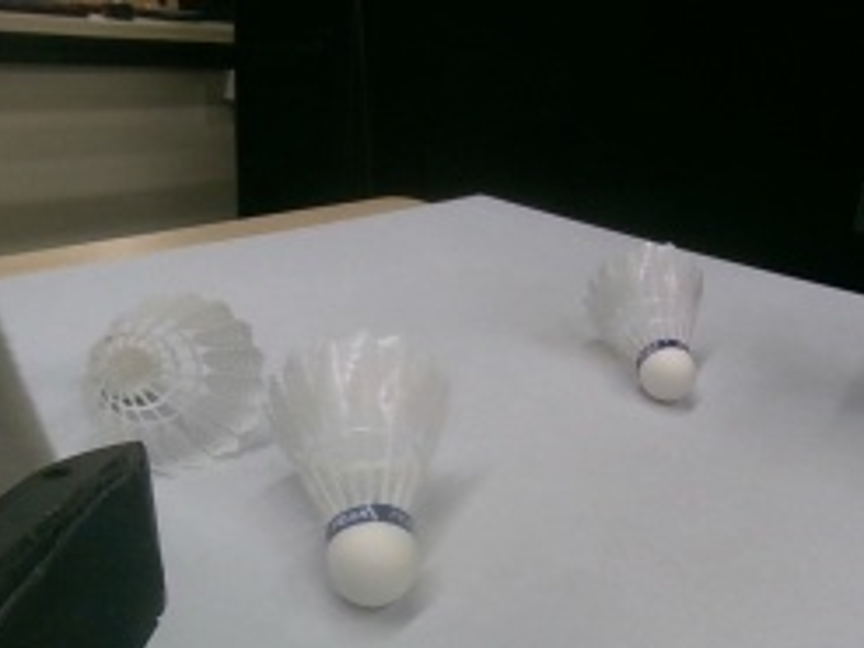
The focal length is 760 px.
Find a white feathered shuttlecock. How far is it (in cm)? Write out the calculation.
Position in the image: (173, 376)
Edges: (173, 295), (173, 464)
Span in the image = 464 - 295 = 169 px
Physical span ≈ 6.0 cm
Depth = focal length × physical span / span in the image = 760 × 6.0 / 169 = 27.0 cm
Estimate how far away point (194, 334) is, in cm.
26.9
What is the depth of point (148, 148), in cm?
133.1
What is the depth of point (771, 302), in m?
0.518
